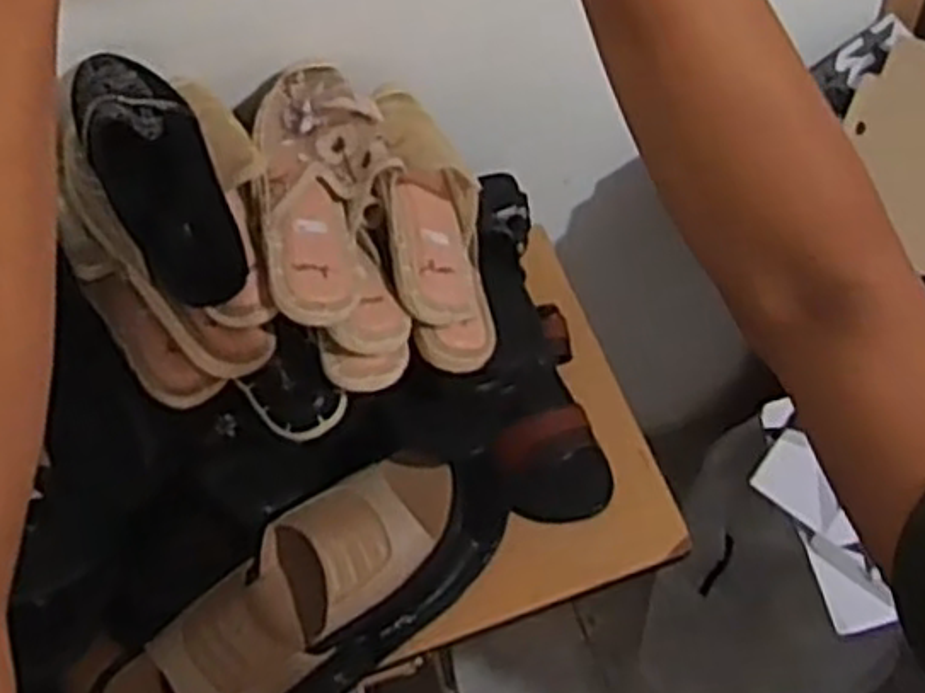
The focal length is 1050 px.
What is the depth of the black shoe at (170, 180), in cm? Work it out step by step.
Edges: (106, 52), (205, 308)
Physical size across the view ≈ 20.0 cm
Size in pixels = sqrt((205 - 106)^2 + (308 - 52)^2) = 274 px
Distance = focal length * physical size / size in pixels = 1050 * 20.0 / 274 = 76.6 cm
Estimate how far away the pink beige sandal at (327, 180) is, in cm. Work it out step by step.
Edges: (313, 63), (335, 325)
Physical size across the view ≈ 20.7 cm
Size in pixels = sqrt((335 - 313)^2 + (325 - 63)^2) = 263 px
Distance = focal length * physical size / size in pixels = 1050 * 20.7 / 263 = 82.6 cm
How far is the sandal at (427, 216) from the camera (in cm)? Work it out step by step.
Edges: (412, 96), (444, 372)
Physical size across the view ≈ 22.6 cm
Size in pixels = sqrt((444 - 412)^2 + (372 - 96)^2) = 278 px
Distance = focal length * physical size / size in pixels = 1050 * 22.6 / 278 = 85.4 cm
